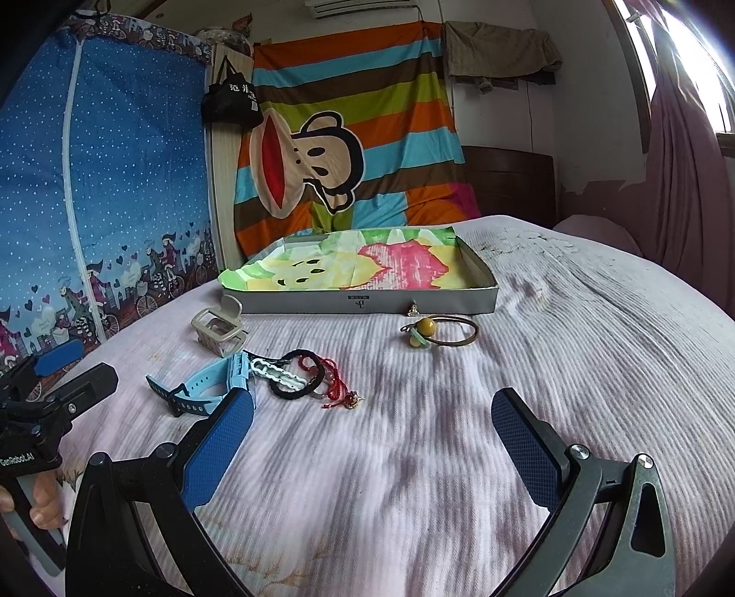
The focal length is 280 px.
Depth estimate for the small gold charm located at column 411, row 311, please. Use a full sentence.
Along the camera's viewing axis, the small gold charm located at column 411, row 311 is 31 cm out.
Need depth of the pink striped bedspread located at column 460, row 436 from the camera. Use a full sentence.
The pink striped bedspread located at column 460, row 436 lies at roughly 17 cm from the camera.
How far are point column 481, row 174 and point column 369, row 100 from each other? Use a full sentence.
The actual distance between point column 481, row 174 and point column 369, row 100 is close to 82 cm.
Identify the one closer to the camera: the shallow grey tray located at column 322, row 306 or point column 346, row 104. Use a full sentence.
In this photo, of the shallow grey tray located at column 322, row 306 and point column 346, row 104, the one closer to the camera is the shallow grey tray located at column 322, row 306.
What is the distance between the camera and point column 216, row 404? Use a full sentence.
Measured from the camera, point column 216, row 404 is 18 cm away.
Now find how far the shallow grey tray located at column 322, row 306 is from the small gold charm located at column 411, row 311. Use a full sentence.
The segment joining the small gold charm located at column 411, row 311 and the shallow grey tray located at column 322, row 306 has a length of 10 cm.
